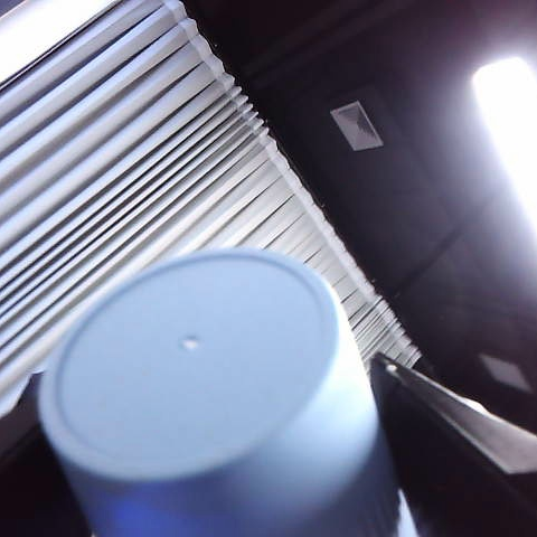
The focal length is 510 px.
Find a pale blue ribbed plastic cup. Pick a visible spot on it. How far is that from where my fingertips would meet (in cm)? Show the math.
Where the fingertips would meet: at (239, 371), depth ≈ 13.3 cm
Pale blue ribbed plastic cup: at (207, 408), depth ≈ 8.3 cm
Forward = object depth − fingertip depth = 8.3 − 13.3 = -5.0 cm
Right of the fingertips ≈ -0.5 cm
Down from the fingertips ≈ -0.4 cm
Straight-line distance = √(forward² + right² + down²) = √((-5.0)² + (-0.5)² + (-0.4)²) = 5.0 cm
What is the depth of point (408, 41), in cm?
220.7
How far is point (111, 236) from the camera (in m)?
2.560
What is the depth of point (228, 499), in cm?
7.7
